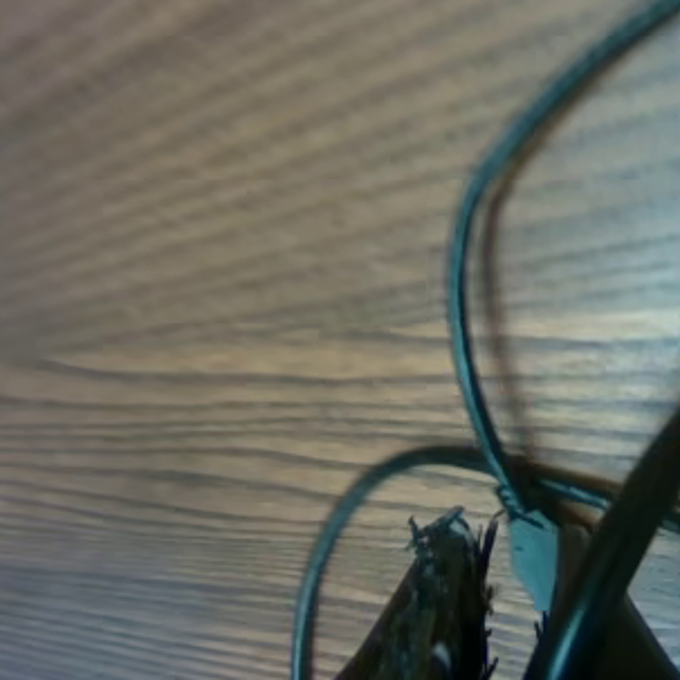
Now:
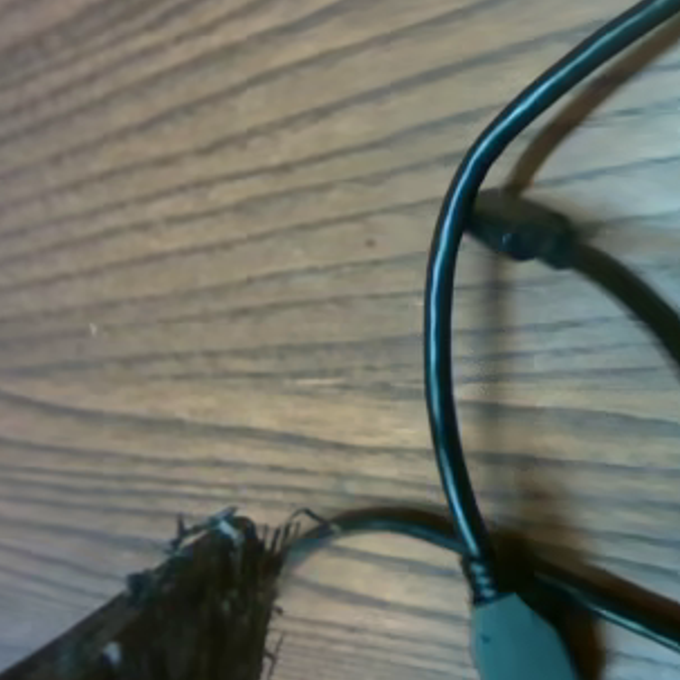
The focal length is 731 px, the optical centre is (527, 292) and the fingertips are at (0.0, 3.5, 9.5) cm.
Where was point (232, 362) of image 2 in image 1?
[240, 324]
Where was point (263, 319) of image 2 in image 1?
[263, 290]
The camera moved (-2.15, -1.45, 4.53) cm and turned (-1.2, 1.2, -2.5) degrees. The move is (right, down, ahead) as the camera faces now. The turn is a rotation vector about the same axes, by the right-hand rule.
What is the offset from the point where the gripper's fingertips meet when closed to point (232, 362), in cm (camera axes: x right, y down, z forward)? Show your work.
Same point in image 1: (240, 324)
Lens distortion: small
Without the rotation = (240, 324) rotated by (1.2, -1.2, 2.5) degrees = (222, 296)
Disparity in y = 296 - 362 = -66 px
Pixels from centre = 296 - 292 = 4 px
Depth = (focal length * move down - pixels from centre * move ahead) / disparity = (731 * (-1.45) - 4 * 4.53) / (-66) = (-1059.95 - 18.12) / (-66) = -1078.07 / (-66) = 16.3 cm
Right of the camera = (x - centre x) * depth / focal length = (232 - 527) * 16.3 / 731 = -6.6 cm
Down from the camera = (y - centre y) * depth / focal length = (362 - 292) * 16.3 / 731 = 1.6 cm
From the fingertips = (right, down, depth) - fingertips = (-6.6, 1.6, 16.3) - (0.0, 3.5, 9.5) = (-6.6, -1.9, 6.8) cm
Between the fingers? no
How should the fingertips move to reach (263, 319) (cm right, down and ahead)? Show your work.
Same point in image 1: (263, 290)
Lens distortion: small
Without the rotation = (263, 290) rotated by (1.2, -1.2, 2.5) degrees = (246, 263)
Disparity in y = 263 - 319 = -56 px
Pixels from centre = 263 - 292 = -29 px
Depth = (focal length * move down - pixels from centre * move ahead) / disparity = (731 * (-1.45) - (-29) * 4.53) / (-56) = (-1059.95 - (-131.37)) / (-56) = -928.58 / (-56) = 16.6 cm
Right of the camera = (x - centre x) * depth / focal length = (263 - 527) * 16.6 / 731 = -6.0 cm
Down from the camera = (y - centre y) * depth / focal length = (319 - 292) * 16.6 / 731 = 0.6 cm
From the fingertips = (right, down, depth) - fingertips = (-6.0, 0.6, 16.6) - (0.0, 3.5, 9.5) = (-6.0, -2.9, 7.1) cm
Between the fingers? no
